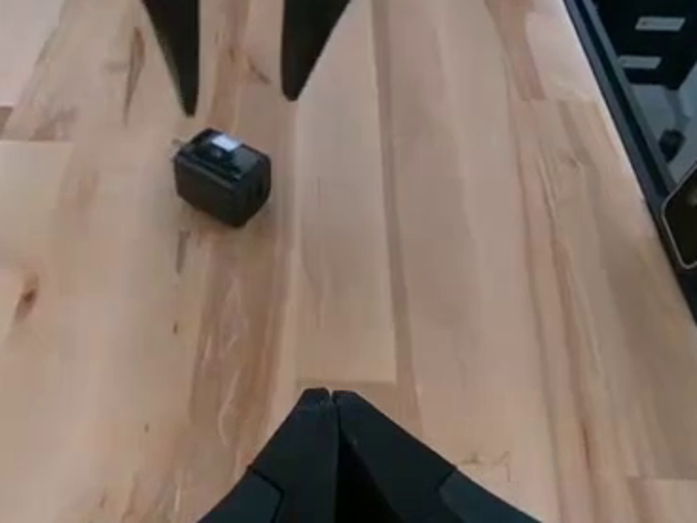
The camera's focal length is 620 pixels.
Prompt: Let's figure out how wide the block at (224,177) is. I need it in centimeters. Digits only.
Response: 5.2

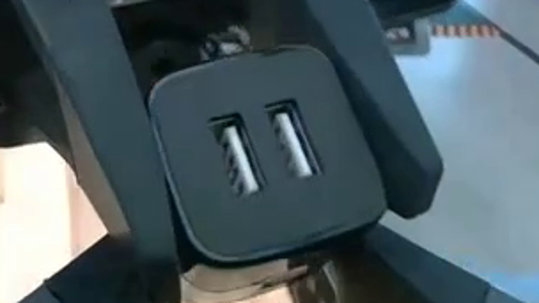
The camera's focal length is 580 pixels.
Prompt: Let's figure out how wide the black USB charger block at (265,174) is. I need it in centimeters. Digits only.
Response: 3.0

